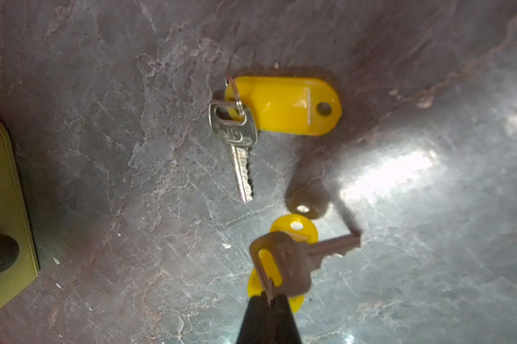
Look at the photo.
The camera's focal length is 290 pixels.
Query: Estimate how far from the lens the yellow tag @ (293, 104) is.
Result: 11.3 cm or so.
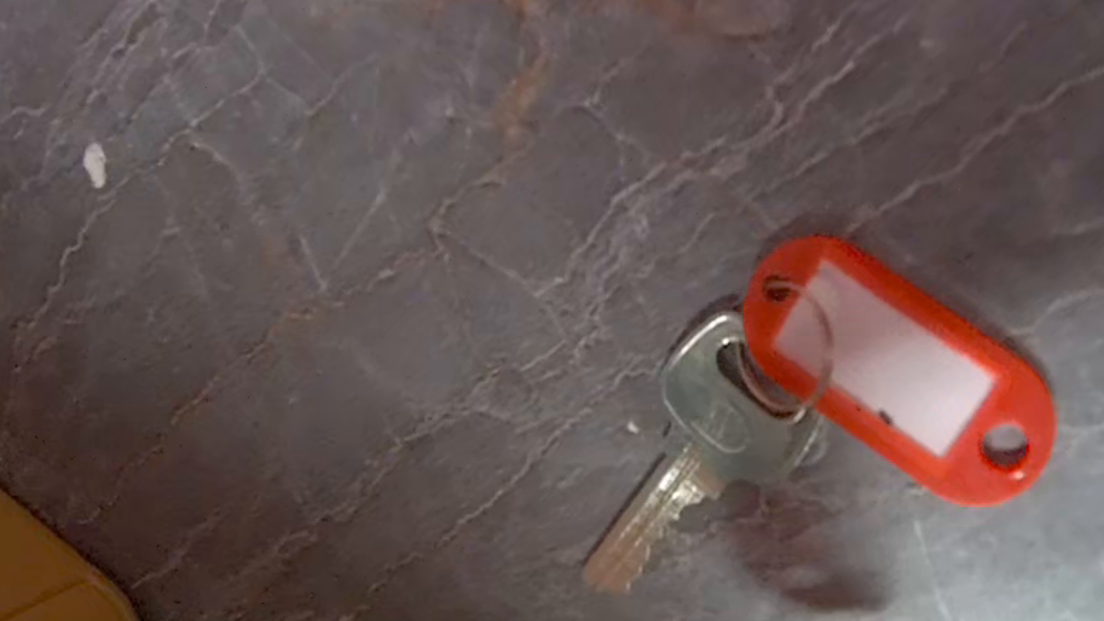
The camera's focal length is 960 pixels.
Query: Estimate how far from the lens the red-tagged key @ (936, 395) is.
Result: 13.9 cm or so.
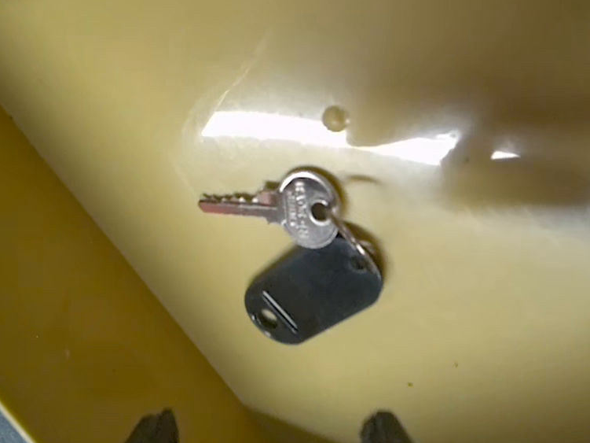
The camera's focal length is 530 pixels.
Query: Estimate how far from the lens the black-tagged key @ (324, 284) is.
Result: 14.0 cm or so.
